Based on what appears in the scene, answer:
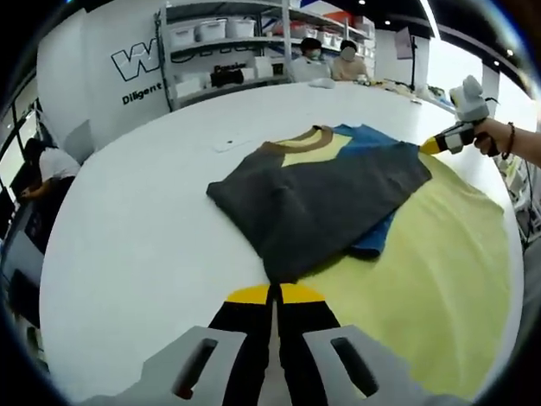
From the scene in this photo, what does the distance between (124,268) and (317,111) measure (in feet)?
1.698

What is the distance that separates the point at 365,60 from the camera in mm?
2846

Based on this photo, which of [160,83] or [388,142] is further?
[160,83]

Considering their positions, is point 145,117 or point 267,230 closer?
point 267,230

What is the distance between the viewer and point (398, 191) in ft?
0.592

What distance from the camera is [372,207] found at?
6.46 inches

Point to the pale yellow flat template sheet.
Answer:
(426, 281)

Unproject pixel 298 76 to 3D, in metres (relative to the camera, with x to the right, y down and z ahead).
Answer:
(0.184, -0.848, 1.007)

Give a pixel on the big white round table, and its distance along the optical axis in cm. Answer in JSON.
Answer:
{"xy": [149, 246], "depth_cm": 15.7}

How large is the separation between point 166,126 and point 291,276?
23.09 inches

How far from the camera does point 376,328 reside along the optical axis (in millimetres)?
87

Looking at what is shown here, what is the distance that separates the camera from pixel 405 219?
151 millimetres

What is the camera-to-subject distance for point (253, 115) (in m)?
0.432

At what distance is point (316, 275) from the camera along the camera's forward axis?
4.77 inches

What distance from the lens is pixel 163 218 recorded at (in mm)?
184

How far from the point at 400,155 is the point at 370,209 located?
0.159 metres

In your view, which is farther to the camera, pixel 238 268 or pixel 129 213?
pixel 129 213

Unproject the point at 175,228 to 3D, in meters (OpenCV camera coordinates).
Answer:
(-0.099, 0.027, 0.173)

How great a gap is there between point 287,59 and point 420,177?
2427 mm
